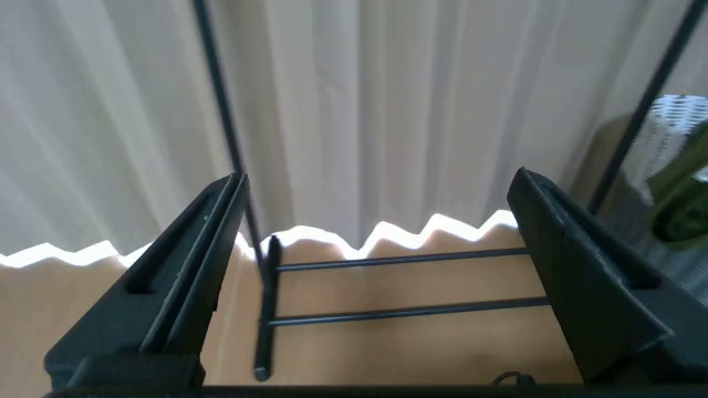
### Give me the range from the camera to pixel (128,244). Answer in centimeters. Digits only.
92.3

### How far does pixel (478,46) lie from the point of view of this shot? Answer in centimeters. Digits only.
65.0

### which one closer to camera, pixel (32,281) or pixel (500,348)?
pixel (500,348)

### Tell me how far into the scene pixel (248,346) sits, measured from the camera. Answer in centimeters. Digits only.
86.2

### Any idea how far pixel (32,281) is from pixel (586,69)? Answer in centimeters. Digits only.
147.2

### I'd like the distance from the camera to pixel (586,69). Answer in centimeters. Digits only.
69.6

